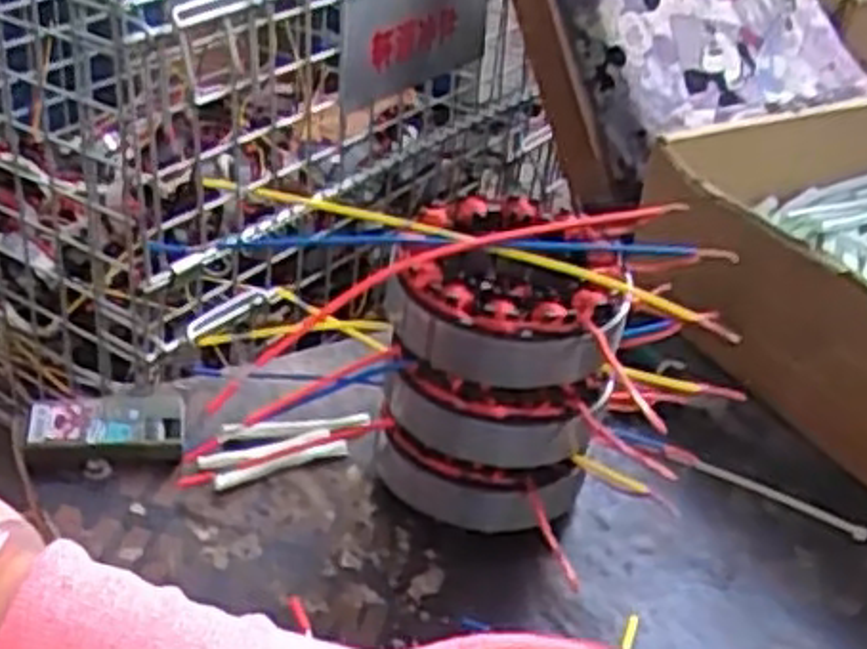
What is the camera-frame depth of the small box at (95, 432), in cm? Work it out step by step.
Edge pixels: (24, 430), (183, 426)
Actual size across the line of sight: about 6.9 cm
Size in the image = sqrt((183 - 24)^2 + (430 - 426)^2) = 159 px
Focal length: about 1130 px
Depth = focal length * actual size / size in the image = 1130 * 6.9 / 159 = 49.0 cm
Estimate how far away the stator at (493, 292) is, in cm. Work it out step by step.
Edge pixels: (385, 301), (629, 301)
Actual size across the line of sight: about 9.2 cm
Size in the image = 629 - 385 = 244 px
Depth = focal length * actual size / size in the image = 1130 * 9.2 / 244 = 42.6 cm
